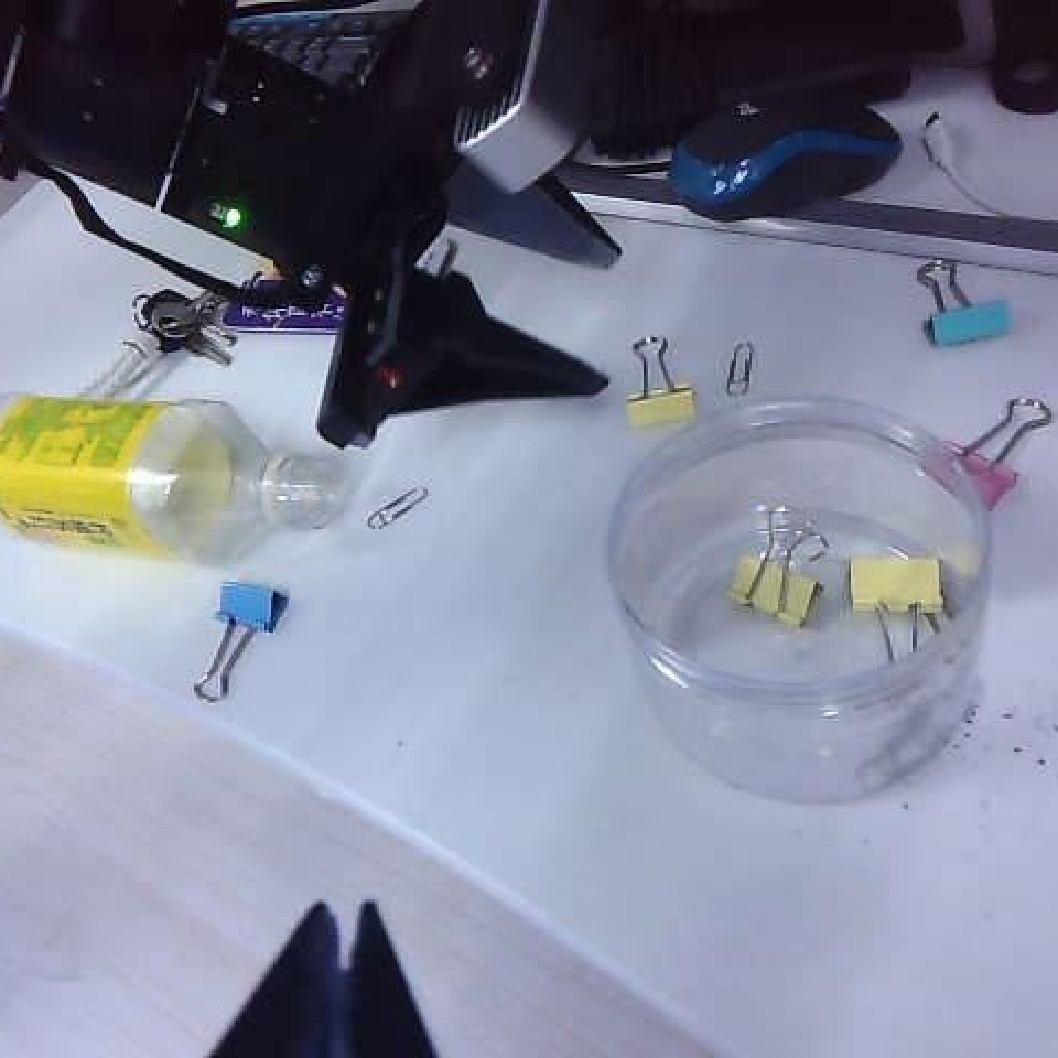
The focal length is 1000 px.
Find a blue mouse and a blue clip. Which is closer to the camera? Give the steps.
Blue mouse: pixel (781, 155), depth ≈ 41.1 cm
Blue clip: pixel (957, 325), depth ≈ 36.4 cm
Compare the depths: 36.4 < 41.1
Closer: blue clip
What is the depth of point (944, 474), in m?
0.274
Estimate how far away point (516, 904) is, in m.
0.301
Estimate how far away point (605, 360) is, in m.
0.425
